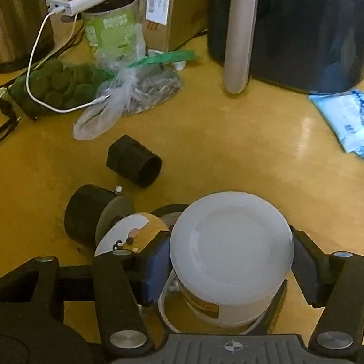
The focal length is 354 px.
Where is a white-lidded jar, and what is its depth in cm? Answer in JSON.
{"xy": [231, 250], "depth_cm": 13.3}
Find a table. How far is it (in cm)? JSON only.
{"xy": [237, 147], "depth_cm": 42.1}
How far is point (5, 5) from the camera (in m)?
0.509
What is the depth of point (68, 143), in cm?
42.6
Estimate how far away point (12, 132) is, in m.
0.443
